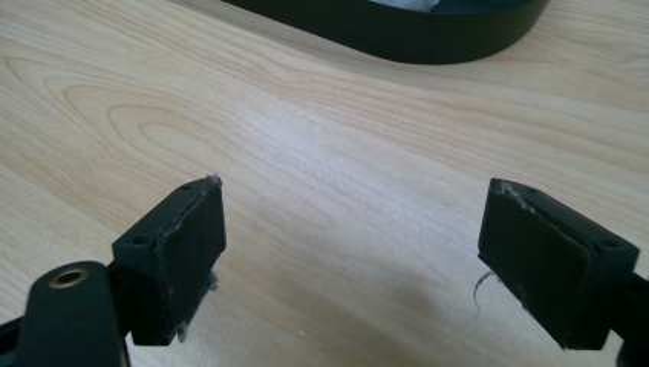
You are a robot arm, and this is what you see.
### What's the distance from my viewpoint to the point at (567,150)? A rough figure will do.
about 6 inches

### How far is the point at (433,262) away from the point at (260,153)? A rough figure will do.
about 3 inches

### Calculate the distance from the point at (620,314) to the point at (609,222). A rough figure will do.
about 4 inches

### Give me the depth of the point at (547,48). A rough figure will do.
about 7 inches

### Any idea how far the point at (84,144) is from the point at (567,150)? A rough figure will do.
about 9 inches

